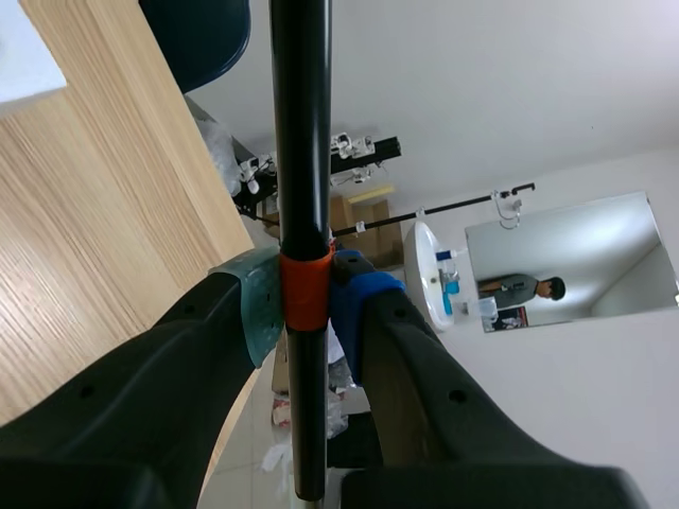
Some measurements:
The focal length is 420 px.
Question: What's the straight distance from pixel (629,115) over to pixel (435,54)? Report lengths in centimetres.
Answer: Around 97.7 centimetres.

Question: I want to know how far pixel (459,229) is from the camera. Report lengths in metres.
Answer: Estimated at 2.420 metres.

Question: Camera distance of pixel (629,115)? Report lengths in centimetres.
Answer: Pixel (629,115) sits about 177.2 centimetres away.

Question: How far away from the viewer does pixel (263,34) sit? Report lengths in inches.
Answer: It's roughly 52.4 inches from the lens.

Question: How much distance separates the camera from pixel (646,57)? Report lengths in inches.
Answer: Somewhere near 58.2 inches.

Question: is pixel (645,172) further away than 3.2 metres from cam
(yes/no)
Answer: No.

